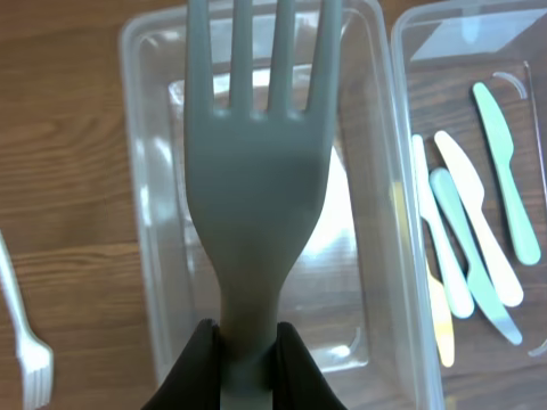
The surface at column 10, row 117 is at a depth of 339 mm.
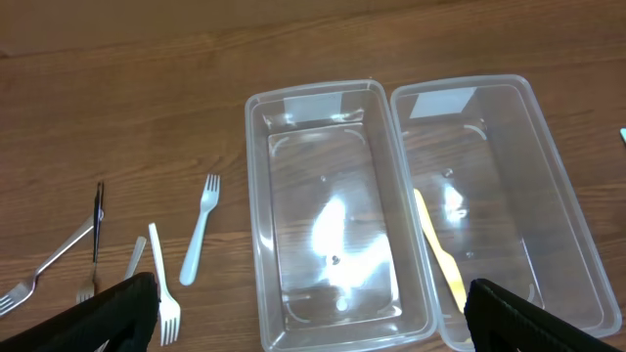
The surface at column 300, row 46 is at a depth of 567 mm.
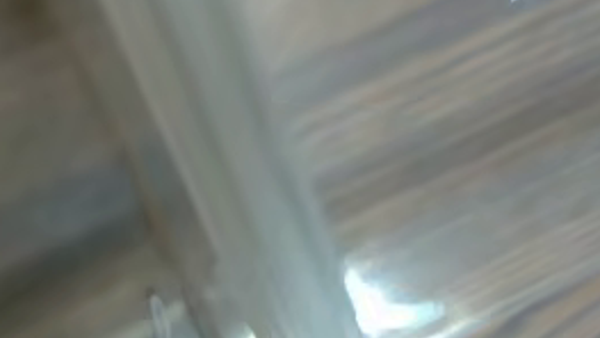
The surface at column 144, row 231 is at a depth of 172 mm.
